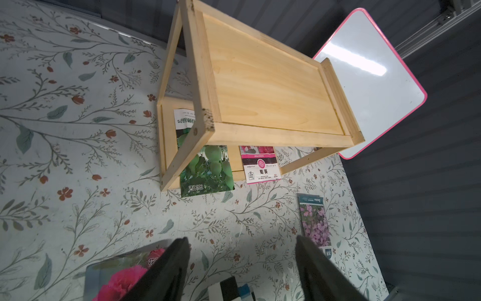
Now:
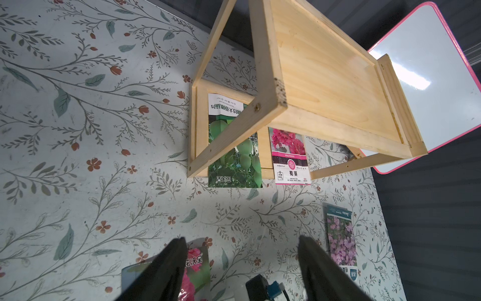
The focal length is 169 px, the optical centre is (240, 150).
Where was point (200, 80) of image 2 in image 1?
[164, 98]
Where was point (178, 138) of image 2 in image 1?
[148, 155]
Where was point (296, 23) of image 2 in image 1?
[234, 48]
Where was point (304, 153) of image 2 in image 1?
[272, 151]
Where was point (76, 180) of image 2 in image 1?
[49, 211]
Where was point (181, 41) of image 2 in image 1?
[142, 62]
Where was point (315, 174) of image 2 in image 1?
[284, 169]
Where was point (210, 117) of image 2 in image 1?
[177, 131]
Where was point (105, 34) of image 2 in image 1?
[62, 66]
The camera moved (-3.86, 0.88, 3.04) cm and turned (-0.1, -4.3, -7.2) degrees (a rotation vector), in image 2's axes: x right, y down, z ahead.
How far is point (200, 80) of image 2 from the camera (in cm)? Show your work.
Same point in image 1: (164, 98)
Lens distortion: small, but non-square pixels can throw off triangulation
Depth ≈ 32.8 cm
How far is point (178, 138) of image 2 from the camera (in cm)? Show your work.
Same point in image 1: (148, 155)
Lens distortion: small
With the camera's turn undone = (148, 155) rotated by (0.1, 4.3, 7.2) degrees = (164, 144)
Parallax in x = 164 − 178 = -14 px
Pixels from centre = 164 − 240 = -76 px
Depth = (focal length × move right − pixels from centre × move ahead) / parallax = (169 × (-3.86) − (-76) × 3.04) / (-14) = (-652.34 − (-231.04)) / (-14) = -421.3 / (-14) = 30.1 cm
